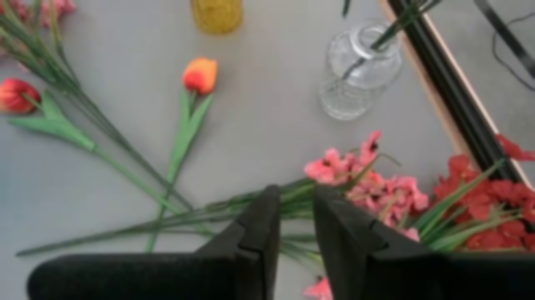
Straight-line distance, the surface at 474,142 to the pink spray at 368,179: 15.0 cm.
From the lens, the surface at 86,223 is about 27.0 cm away.
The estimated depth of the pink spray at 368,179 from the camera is 26.9 cm.
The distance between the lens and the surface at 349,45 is 25.3 cm.
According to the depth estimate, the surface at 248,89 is 33.1 cm from the camera.
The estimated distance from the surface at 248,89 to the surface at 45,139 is 23.6 cm.
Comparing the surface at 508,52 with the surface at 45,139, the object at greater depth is the surface at 508,52.
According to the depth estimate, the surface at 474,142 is 31.0 cm from the camera.
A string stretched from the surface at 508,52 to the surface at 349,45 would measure 189.2 cm.
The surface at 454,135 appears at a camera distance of 31.7 cm.
